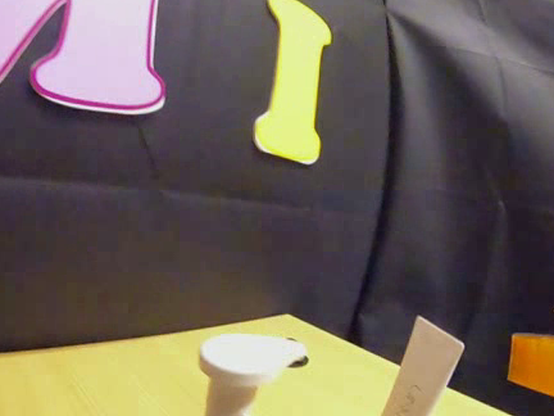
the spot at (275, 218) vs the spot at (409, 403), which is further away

The spot at (275, 218).

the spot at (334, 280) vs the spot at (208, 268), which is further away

The spot at (334, 280).

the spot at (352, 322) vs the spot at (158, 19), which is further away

The spot at (352, 322).

